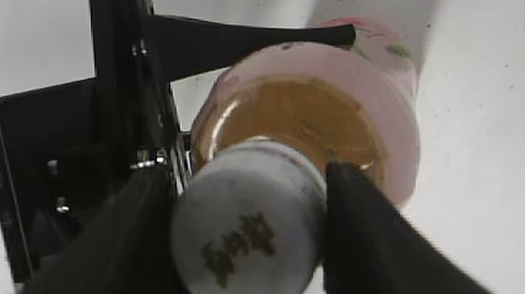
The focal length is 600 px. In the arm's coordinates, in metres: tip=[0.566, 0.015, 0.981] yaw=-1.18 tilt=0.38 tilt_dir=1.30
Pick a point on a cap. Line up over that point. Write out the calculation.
Cap: pixel (244, 235)
Spot straight below the gripper: (251, 210)
Gap right in the picture ≈ 0.003 m
Gap up in the picture ≈ 0.003 m
Picture right, in the arm's axes = (cos(yaw), sin(yaw)) = (cos(-1.18), sin(-1.18)) = (0.381, -0.925)
Picture up, in the arm's axes = (-sin(yaw), cos(yaw)) = (0.925, 0.381)
Move = gap right × picture right + gap up × picture up = 0.003 × (0.381, -0.925) + 0.003 × (0.925, 0.381) = (0.004, -0.002) m
New position = tip + move = (0.566, 0.015) + (0.004, -0.002) = (0.570, 0.013) m
Distance to move = √(0.004² + (-0.002)²) = 0.004 m
Already lined up (within 0.02 m)? 0.004 < 0.02, so yes
